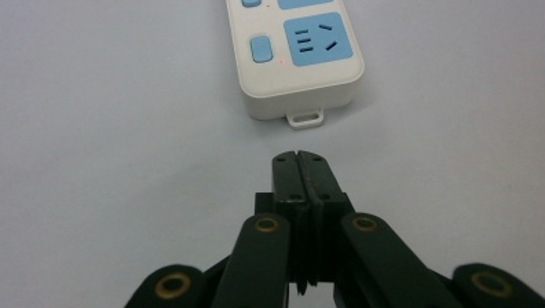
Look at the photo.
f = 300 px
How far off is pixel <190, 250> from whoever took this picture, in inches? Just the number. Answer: 6.4
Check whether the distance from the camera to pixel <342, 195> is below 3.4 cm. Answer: No
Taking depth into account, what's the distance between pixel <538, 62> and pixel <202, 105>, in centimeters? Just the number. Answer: 22.3
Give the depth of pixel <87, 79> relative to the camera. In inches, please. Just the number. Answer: 8.1
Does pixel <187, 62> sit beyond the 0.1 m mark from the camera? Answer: Yes
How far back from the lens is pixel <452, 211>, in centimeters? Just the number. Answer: 16.4
